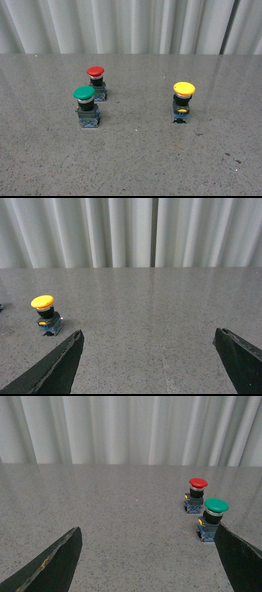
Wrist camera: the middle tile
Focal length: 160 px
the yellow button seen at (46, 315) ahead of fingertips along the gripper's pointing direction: 17.8 centimeters
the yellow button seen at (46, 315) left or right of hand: left
